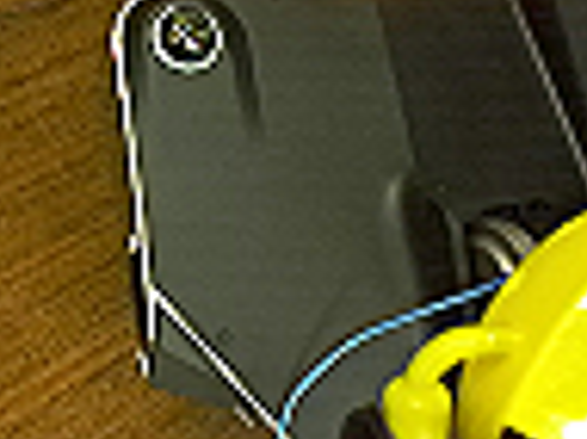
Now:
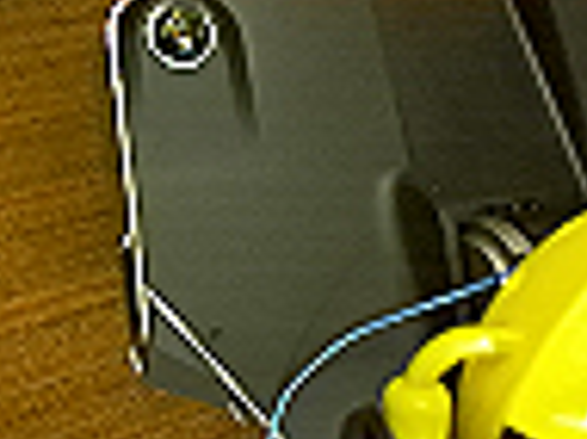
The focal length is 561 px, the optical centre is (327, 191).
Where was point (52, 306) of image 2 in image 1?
[89, 362]
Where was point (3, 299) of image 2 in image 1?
[40, 369]
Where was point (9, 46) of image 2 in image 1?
out of view
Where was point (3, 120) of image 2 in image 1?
out of view
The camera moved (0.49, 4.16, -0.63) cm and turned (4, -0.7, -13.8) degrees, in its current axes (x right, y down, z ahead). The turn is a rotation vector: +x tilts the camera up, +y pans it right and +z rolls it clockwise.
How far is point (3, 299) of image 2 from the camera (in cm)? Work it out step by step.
Match in image 1: (40, 369)
Lens distortion: small
Corrected for the turn = (40, 369) rotated by (-4, 0.7, 13.8) degrees = (4, 337)
Disparity in y = 337 - 299 = 38 px
Pixels from centre = 337 - 191 = 146 px
Depth = (focal length × move down - pixels from centre × move ahead) / disparity = (561 × 4.16 - 146 × (-0.63)) / 38 = (2333.76 - (-91.98)) / 38 = 2425.74 / 38 = 63.8 cm
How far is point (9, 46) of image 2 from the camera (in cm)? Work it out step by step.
Match in image 1: out of view, so can't triangulate
Depth by eye ≈ 67.9 cm
